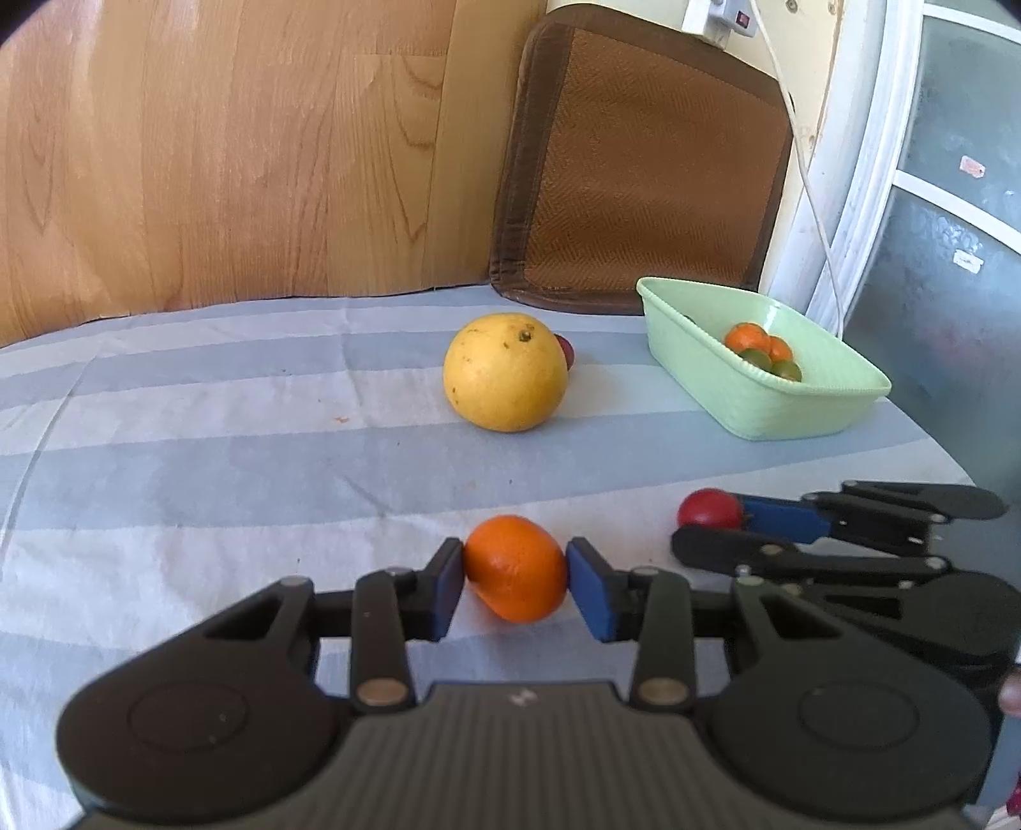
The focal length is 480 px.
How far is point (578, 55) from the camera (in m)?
0.325
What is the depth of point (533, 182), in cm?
41.2
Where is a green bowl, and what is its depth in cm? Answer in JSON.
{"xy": [696, 338], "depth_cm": 27.9}
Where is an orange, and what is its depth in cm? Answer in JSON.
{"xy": [515, 565], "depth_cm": 14.1}
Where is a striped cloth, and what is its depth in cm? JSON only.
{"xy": [186, 459], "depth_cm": 19.5}
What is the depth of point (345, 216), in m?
0.358
